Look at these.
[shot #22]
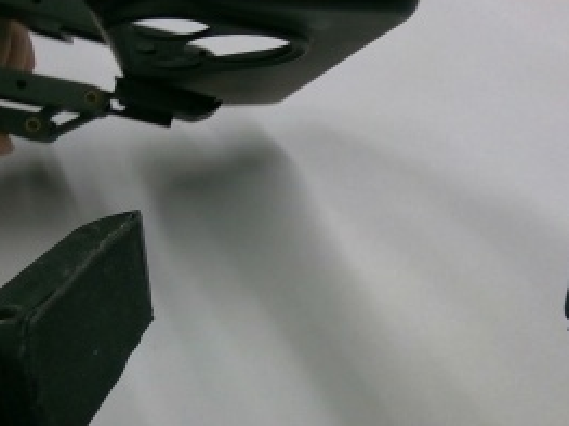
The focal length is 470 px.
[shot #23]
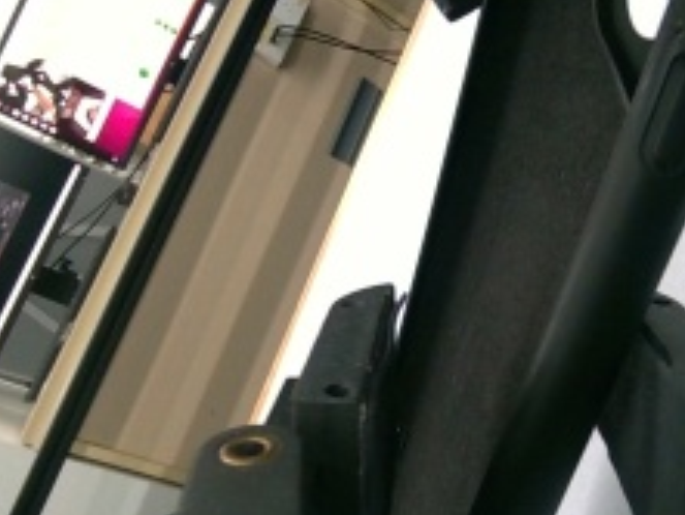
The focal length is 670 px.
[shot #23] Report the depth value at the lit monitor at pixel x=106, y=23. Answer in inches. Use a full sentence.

Measured from the camera, the lit monitor at pixel x=106, y=23 is 70.7 in away.

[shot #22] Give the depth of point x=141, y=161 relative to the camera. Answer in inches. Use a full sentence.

Point x=141, y=161 is at a depth of 10.9 in.

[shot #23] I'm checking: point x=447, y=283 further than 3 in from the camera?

yep

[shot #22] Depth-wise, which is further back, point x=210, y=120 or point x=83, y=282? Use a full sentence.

Of the two, point x=210, y=120 and point x=83, y=282, the farther is point x=210, y=120.

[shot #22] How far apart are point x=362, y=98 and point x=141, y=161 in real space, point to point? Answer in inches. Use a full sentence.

A straight line from point x=362, y=98 to point x=141, y=161 would be 5.6 in long.

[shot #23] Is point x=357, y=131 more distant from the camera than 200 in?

nope

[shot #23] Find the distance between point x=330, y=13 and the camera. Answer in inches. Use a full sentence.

Point x=330, y=13 lies at roughly 63.8 in from the camera.

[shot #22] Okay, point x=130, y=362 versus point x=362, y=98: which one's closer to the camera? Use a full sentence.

Of point x=130, y=362 and point x=362, y=98, nearest the camera position is point x=130, y=362.

